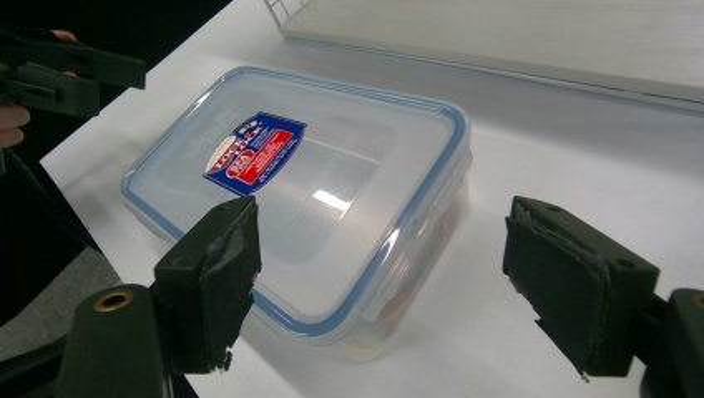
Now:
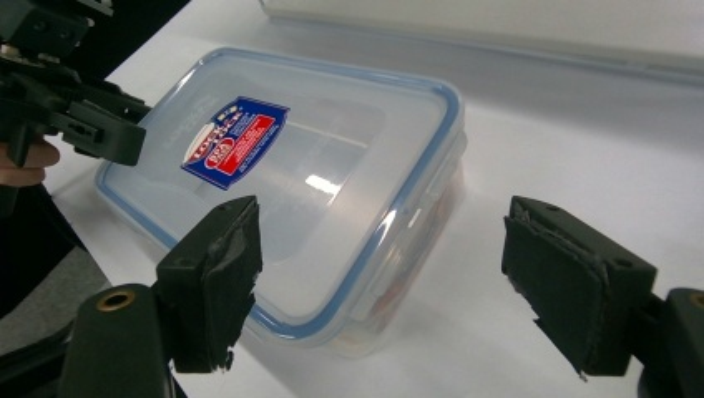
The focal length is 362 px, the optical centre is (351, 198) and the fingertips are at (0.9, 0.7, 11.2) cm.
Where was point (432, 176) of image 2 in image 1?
[440, 190]
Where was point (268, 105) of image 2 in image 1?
[286, 120]
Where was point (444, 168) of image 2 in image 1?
[450, 183]
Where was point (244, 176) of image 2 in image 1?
[264, 186]
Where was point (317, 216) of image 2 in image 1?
[332, 224]
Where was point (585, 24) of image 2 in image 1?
[584, 53]
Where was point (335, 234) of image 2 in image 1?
[348, 241]
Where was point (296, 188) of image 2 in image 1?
[312, 198]
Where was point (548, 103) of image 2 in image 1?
[551, 126]
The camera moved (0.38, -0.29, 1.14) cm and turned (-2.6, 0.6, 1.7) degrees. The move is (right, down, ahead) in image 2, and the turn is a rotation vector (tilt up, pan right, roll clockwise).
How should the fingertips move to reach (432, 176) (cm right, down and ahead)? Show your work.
In image 1: (440, 190)
Lens distortion: small
Corrected for the turn = (440, 190) rotated by (2.6, -0.6, -1.7) degrees = (436, 171)
Shift in y = 171 - 176 = -5 px, too small to triangulate
Depth: about 13.8 cm
Right of the camera = (x - centre x) * depth / focal length = (432 - 351) * 13.8 / 362 = 3.1 cm
Down from the camera = (y - centre y) * depth / focal length = (176 - 198) * 13.8 / 362 = -0.8 cm
From the fingertips = (right, down, depth) - fingertips = (3.1, -0.8, 13.8) - (0.9, 0.7, 11.2) = (2.2, -1.5, 2.6) cm
Between the fingers? no
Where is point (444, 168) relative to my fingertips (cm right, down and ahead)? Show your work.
In image 1: (450, 183)
Lens distortion: small
Corrected for the turn = (450, 183) rotated by (2.6, -0.6, -1.7) degrees = (446, 164)
Shift in y = 164 - 168 = -4 px, too small to triangulate
Depth: about 14.3 cm
Right of the camera = (x - centre x) * depth / focal length = (444 - 351) * 14.3 / 362 = 3.7 cm
Down from the camera = (y - centre y) * depth / focal length = (168 - 198) * 14.3 / 362 = -1.2 cm
From the fingertips = (right, down, depth) - fingertips = (3.7, -1.2, 14.3) - (0.9, 0.7, 11.2) = (2.8, -1.9, 3.1) cm
Between the fingers? no
